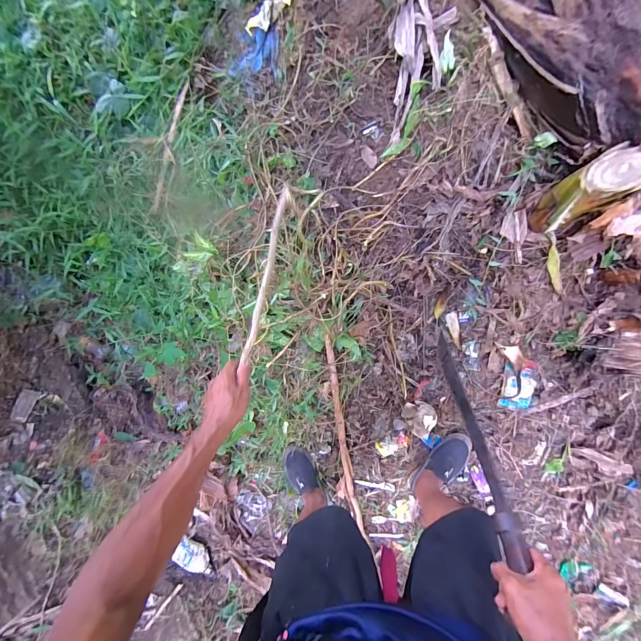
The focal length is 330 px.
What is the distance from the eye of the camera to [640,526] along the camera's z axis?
105.6cm

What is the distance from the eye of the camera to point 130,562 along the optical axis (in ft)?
1.180

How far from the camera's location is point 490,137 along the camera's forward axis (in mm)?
826

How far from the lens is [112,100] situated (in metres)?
1.001

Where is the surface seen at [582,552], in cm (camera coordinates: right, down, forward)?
(85.8, 75.9, 107.4)

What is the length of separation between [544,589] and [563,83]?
35.03 inches

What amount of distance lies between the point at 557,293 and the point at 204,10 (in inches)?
51.06

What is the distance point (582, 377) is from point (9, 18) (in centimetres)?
211.5

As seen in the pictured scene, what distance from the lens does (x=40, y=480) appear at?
3.841 ft

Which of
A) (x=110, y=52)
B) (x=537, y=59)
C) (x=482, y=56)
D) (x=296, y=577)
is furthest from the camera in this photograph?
(x=110, y=52)

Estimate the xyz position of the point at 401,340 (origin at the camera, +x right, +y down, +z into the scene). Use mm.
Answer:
(257, 63, 1043)

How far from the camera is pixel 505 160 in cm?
83.5

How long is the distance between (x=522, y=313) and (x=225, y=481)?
1125 mm

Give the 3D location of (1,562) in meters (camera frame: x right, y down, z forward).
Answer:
(-0.682, 0.518, 0.703)

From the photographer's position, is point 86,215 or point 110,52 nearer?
point 110,52

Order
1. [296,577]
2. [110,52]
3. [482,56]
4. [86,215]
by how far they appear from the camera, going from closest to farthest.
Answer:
[296,577]
[482,56]
[110,52]
[86,215]

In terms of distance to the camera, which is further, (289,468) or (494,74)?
(289,468)

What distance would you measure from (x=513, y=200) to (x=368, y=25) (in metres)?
0.609

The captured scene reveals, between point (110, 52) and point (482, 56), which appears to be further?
point (110, 52)

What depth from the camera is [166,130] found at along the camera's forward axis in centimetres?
101.4

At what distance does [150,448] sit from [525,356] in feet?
4.586

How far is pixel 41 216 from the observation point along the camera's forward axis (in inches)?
44.61

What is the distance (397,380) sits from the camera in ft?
3.561
